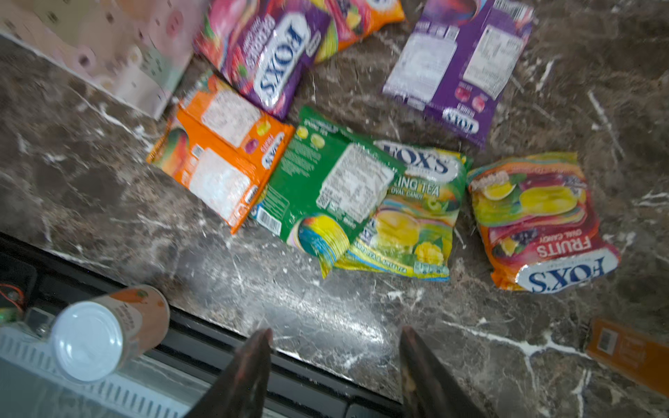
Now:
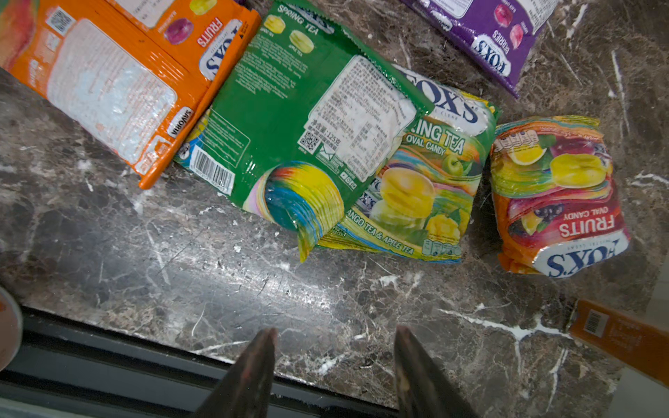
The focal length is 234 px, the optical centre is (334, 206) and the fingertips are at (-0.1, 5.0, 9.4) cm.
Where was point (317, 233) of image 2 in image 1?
[331, 258]
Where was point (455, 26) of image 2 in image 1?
[427, 106]
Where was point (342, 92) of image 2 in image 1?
[342, 168]
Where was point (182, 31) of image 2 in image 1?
[253, 146]
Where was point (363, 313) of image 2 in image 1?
[376, 321]
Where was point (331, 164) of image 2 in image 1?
[337, 214]
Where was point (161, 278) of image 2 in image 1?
[240, 290]
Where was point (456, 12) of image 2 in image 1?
[426, 98]
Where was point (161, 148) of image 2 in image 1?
[241, 210]
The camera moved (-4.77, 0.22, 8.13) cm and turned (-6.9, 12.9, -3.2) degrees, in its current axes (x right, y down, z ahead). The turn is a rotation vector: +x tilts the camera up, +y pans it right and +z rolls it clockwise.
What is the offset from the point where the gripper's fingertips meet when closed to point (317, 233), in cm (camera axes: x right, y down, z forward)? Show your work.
In image 1: (331, 258)
Lens distortion: small
Corrected for the turn = (331, 258) rotated by (6.9, -12.9, 3.2) degrees = (276, 228)
Disparity in x = 276 − 317 = -41 px
Pixels from centre = 276 − 334 = -58 px
Depth = (focal length × move right − pixels from centre × move ahead) ÷ disparity = (234 × (-4.77) − (-58) × 8.13) ÷ (-41) = (-1116.18 − (-471.54)) ÷ (-41) = -644.64 ÷ (-41) = 15.7 cm
Right of the camera = (x − centre x) × depth ÷ focal length = (317 − 334) × 15.7 ÷ 234 = -1.1 cm
Down from the camera = (y − centre y) × depth ÷ focal length = (233 − 206) × 15.7 ÷ 234 = 1.8 cm
Offset = (right, down, depth) − fingertips = (-1.1, 1.8, 15.7) − (-0.1, 5.0, 9.4) = (-1.0, -3.2, 6.3) cm
Between the fingers? no
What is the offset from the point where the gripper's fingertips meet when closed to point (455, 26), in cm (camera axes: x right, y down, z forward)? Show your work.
In image 1: (427, 106)
Lens distortion: small
Corrected for the turn = (427, 106) rotated by (6.9, -12.9, 3.2) degrees = (380, 83)
Disparity in x = 380 − 455 = -75 px
Pixels from centre = 380 − 334 = 46 px
Depth = (focal length × move right − pixels from centre × move ahead) ÷ disparity = (234 × (-4.77) − 46 × 8.13) ÷ (-75) = (-1116.18 − 373.98) ÷ (-75) = -1490.16 ÷ (-75) = 19.9 cm
Right of the camera ≈ 10.3 cm
Down from the camera ≈ -14.3 cm
Offset = (right, down, depth) − fingertips = (10.3, -14.3, 19.9) − (-0.1, 5.0, 9.4) = (10.4, -19.3, 10.5) cm
Between the fingers? no
